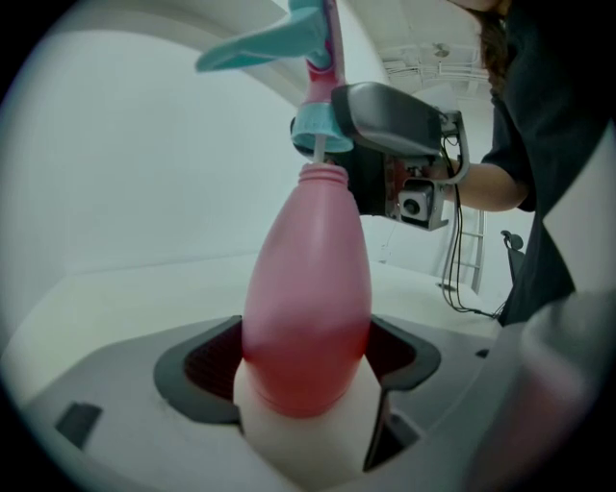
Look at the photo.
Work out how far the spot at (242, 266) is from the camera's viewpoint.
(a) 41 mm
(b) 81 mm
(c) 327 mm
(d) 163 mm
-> c
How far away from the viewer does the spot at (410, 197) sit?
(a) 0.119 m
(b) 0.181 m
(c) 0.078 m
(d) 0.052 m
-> a
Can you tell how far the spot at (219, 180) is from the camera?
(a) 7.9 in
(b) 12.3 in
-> b
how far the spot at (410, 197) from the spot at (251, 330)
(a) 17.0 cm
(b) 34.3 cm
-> a
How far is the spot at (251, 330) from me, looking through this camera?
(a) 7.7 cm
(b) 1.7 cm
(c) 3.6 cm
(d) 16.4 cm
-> a
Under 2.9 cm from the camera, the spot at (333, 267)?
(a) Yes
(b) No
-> b
